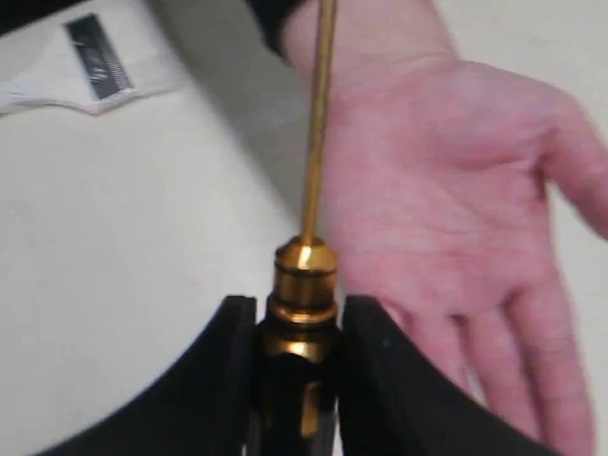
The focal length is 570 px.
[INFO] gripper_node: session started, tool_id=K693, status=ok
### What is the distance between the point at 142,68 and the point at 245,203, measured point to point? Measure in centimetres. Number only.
12.7

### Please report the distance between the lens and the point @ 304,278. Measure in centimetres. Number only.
10.3

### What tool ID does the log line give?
K693

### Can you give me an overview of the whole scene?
A slim metallic gold tool or rod runs up the middle of the view, held at the bottom by black gripper fingers. Behind it, a person's hand is held out on the right, above a pale surface. At the upper left there is a blurry white object with a dark grey rectangle on it.

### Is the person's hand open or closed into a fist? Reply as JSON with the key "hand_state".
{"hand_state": "open"}

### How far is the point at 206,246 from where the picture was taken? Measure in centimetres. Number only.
34.3

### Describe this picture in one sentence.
A shiny gold-coloured rod with a stepped collar is held between dark gripper fingers, with a person's open hand behind it over a pale surface.

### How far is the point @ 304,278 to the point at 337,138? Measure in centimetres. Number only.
10.7

